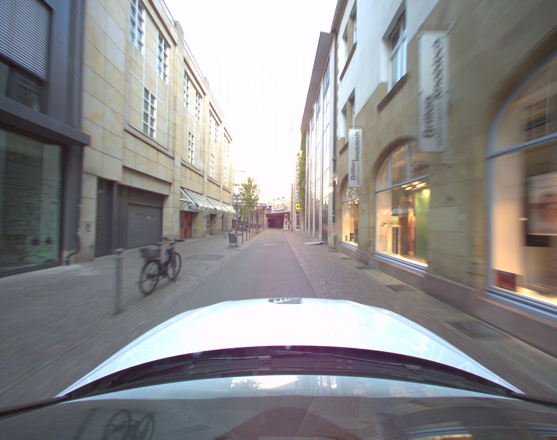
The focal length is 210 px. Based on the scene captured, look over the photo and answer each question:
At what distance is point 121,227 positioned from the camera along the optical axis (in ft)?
32.7

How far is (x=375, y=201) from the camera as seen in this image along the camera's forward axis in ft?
23.8

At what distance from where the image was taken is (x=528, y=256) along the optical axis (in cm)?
337

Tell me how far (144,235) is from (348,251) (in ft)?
36.4

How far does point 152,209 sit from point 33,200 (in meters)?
5.86

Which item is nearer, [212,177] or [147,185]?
[147,185]

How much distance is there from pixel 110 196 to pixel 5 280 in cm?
449

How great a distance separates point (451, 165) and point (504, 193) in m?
0.87

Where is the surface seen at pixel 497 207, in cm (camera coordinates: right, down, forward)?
(353, -19, 341)

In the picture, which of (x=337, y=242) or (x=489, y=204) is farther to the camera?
(x=337, y=242)

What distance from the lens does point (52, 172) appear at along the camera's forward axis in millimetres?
6680

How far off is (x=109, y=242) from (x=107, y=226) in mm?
666

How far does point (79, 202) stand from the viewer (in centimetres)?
699

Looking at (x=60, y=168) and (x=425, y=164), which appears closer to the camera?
(x=425, y=164)

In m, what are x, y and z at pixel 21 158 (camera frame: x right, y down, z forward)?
(-8.38, -1.91, 6.69)

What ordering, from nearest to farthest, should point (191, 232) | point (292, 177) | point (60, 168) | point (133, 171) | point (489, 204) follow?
point (489, 204) < point (60, 168) < point (133, 171) < point (191, 232) < point (292, 177)

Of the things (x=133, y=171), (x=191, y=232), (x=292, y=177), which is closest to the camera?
(x=133, y=171)

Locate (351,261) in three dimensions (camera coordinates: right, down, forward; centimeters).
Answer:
(260, 158, 783)

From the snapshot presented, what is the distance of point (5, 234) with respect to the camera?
21.8 ft

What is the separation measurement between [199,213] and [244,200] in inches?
559

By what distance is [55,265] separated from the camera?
635cm

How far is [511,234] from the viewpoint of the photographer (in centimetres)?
342

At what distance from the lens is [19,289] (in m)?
4.48
